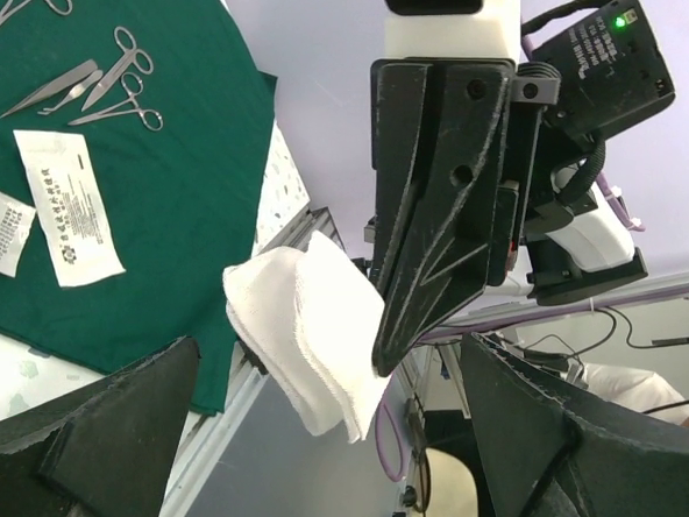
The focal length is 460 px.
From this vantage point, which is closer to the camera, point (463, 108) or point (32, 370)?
point (463, 108)

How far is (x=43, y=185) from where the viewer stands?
0.36 m

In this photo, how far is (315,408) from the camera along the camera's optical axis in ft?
0.50

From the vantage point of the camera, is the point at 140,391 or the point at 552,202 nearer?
the point at 140,391

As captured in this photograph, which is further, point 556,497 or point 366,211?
point 366,211

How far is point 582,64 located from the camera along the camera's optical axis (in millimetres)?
225

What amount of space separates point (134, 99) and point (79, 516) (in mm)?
491

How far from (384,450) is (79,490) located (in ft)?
2.78

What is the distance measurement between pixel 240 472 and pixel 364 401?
0.41 m

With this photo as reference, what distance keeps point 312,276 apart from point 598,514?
0.10 metres

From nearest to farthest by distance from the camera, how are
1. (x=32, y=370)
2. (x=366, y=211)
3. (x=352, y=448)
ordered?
(x=32, y=370) → (x=352, y=448) → (x=366, y=211)

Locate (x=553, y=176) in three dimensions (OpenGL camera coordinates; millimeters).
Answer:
(135, 53, -290)

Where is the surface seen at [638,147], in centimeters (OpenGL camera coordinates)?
(44.7, 16.9, -67.6)

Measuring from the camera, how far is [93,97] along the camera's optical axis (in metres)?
0.44

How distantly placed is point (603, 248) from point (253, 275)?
0.40m

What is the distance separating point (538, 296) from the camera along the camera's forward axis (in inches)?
20.48

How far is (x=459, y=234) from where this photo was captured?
207mm

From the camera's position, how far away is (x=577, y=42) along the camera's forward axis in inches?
8.92

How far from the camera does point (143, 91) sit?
502 millimetres

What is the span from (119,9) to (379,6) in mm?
381

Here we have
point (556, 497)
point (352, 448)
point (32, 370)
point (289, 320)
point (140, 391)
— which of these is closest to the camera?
point (556, 497)

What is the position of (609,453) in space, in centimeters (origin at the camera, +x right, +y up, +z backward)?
(3.8, -2.8, -6.4)

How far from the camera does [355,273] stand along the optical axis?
16.0 cm
